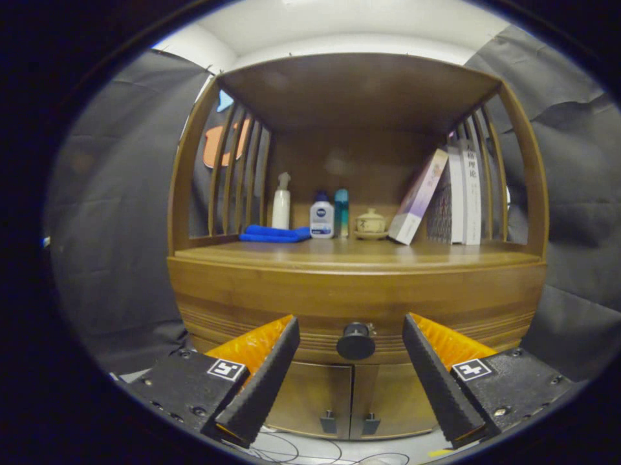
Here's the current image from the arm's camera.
Tell me the distance from the viewpoint to the round dark knob at (356, 341). Measure in centimetres. Answer in JSON.
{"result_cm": 15.9}

Please tell me the depth of the white spray bottle at (281, 201) as seen from the camera. Measure in centimetres. Answer in JSON.
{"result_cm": 53.6}

What is the depth separation between the lidded cup at (370, 223) and point (493, 115), the farther of the two (centimetres)? Answer in JSON.
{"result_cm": 8.1}

How much distance separates the camera from the folded blue cloth at (275, 233) (centimetres)? Answer in JSON.
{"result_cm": 44.4}

